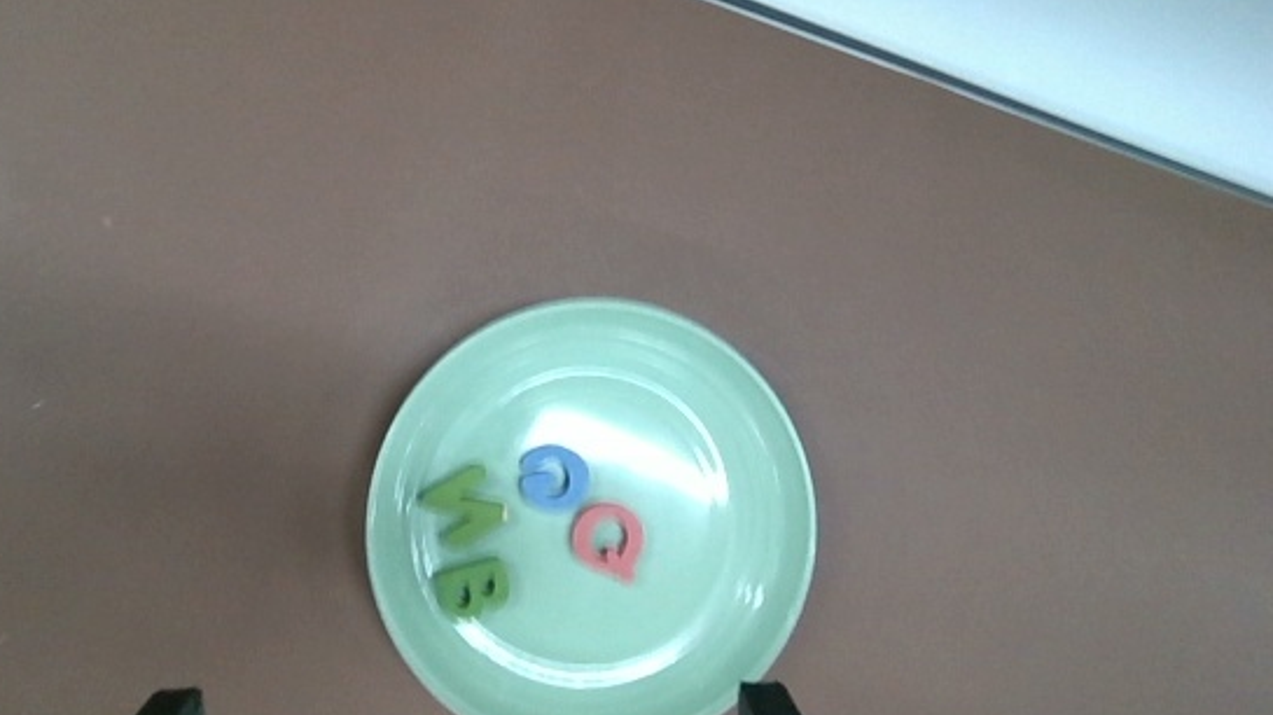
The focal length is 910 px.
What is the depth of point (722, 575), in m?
0.409
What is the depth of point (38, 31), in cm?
40.1
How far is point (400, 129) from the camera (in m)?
0.412
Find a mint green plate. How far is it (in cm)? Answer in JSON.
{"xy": [568, 646], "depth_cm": 40.8}
